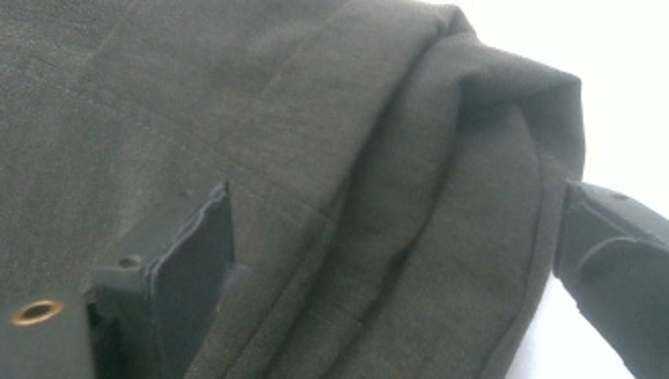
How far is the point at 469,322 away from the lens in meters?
0.108

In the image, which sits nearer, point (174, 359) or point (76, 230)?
point (174, 359)

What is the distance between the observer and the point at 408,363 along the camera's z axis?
0.356 ft

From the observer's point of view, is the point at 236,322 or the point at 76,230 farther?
the point at 76,230

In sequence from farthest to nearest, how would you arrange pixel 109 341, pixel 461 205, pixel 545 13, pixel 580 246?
pixel 545 13
pixel 461 205
pixel 580 246
pixel 109 341

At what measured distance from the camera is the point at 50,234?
0.134 meters

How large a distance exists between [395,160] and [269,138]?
3.5 centimetres

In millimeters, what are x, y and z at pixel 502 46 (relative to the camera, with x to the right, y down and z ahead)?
(78, -66, 200)

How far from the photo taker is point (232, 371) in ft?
0.330

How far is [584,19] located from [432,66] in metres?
0.129

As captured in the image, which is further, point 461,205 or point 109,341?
point 461,205

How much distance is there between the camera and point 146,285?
2.58 inches

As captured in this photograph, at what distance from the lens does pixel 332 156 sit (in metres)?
0.111

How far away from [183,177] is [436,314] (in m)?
0.079

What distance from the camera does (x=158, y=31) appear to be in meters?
0.141

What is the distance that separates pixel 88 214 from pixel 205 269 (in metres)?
0.070

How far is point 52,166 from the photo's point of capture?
138 mm

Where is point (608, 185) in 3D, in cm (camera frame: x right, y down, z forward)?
(10.5, -0.2, 16.5)

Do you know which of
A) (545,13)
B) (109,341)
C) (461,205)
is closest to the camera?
(109,341)

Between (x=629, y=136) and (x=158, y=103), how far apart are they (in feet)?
0.572

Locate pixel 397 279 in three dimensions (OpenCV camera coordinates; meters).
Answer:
(0.018, 0.025, 0.124)

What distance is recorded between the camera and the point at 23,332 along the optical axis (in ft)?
0.198

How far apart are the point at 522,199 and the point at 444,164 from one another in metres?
0.022
